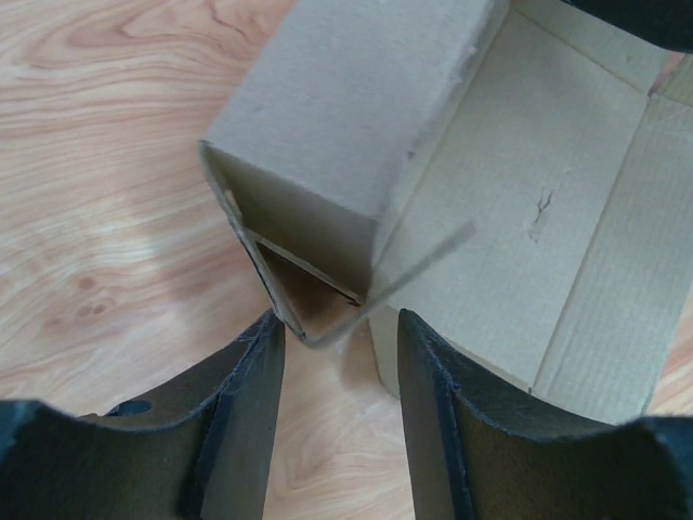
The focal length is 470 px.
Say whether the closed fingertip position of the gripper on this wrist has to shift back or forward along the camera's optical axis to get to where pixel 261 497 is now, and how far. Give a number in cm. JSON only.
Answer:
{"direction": "back", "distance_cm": 4.3}

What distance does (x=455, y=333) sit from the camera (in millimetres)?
212

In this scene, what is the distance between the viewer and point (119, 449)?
4.3 cm

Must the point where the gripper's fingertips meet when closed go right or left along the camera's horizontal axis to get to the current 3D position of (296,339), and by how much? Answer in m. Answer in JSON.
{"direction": "left", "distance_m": 0.019}

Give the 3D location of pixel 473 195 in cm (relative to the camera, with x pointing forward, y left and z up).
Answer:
(22.4, -6.1, 3.1)

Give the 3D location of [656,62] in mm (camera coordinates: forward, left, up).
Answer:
(255, -169, 108)

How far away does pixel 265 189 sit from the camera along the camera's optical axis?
0.392ft

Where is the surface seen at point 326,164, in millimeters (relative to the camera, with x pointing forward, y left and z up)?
(110, 5, 22)

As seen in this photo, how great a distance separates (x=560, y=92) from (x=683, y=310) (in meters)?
0.129

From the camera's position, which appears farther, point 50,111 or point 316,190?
point 50,111

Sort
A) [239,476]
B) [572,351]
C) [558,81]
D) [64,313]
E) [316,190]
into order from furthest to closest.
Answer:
[558,81], [572,351], [64,313], [316,190], [239,476]

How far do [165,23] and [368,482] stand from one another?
8.53 inches

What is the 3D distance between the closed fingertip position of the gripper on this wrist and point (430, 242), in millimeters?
83

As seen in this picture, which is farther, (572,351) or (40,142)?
(572,351)

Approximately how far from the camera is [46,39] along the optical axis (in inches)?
7.60

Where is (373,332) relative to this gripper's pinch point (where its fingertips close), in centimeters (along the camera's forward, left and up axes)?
(5.5, -1.4, -1.3)

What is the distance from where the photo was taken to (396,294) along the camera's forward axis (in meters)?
0.209

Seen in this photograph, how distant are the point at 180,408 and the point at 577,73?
0.853 ft

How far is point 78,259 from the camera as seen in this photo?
0.183 m

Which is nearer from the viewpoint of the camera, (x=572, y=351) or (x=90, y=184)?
(x=90, y=184)

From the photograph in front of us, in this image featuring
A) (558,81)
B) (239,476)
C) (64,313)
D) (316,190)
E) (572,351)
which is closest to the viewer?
(239,476)

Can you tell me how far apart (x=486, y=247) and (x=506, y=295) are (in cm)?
2.4

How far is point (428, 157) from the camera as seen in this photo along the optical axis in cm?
22.2

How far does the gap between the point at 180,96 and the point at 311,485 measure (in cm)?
17.3

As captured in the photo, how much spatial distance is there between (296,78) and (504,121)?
0.151m

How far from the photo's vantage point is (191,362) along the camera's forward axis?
18.7 cm

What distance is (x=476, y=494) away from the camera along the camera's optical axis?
0.061 metres
